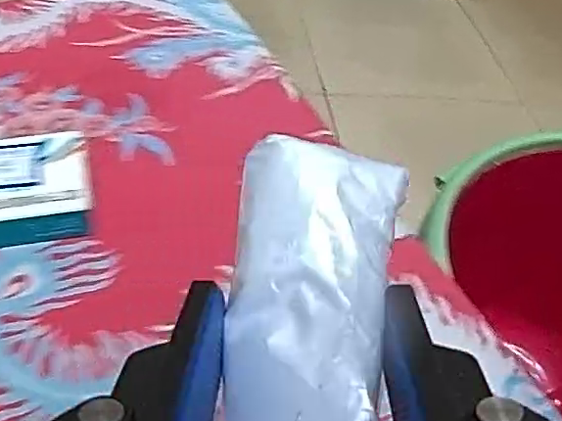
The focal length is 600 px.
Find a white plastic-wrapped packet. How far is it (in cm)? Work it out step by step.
Location: (318, 210)
Edges: (231, 292), (383, 309)
Size in pixels = √((383 − 231)² + (309 − 292)²) = 153 px
Actual size ≈ 3.0 cm
Distance = focal length × actual size / size in pixels = 600 × 3.0 / 153 = 11.8 cm
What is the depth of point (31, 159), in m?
0.255
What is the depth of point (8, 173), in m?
0.245
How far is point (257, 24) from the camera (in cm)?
141.1
